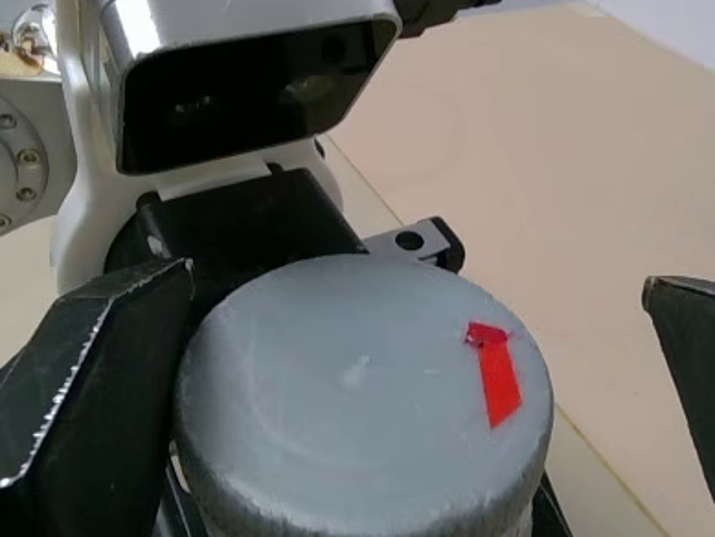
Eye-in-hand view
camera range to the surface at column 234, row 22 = 9.2 centimeters
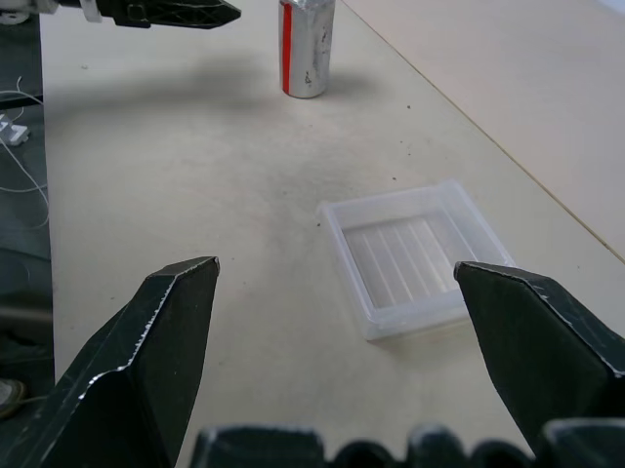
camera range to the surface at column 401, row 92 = 41.8 centimeters
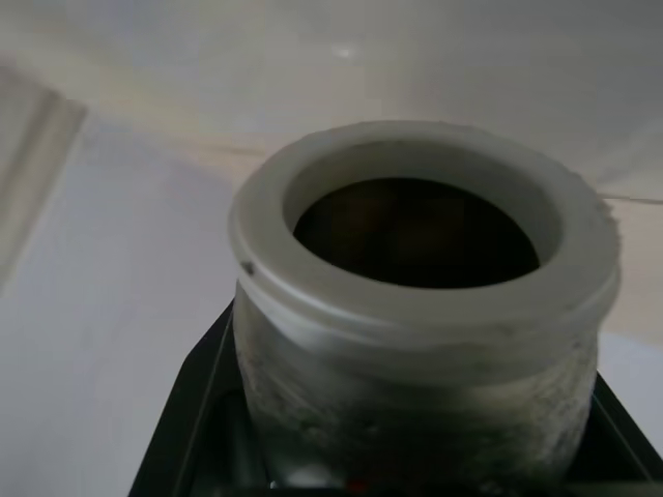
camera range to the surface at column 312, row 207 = 6.7 centimeters
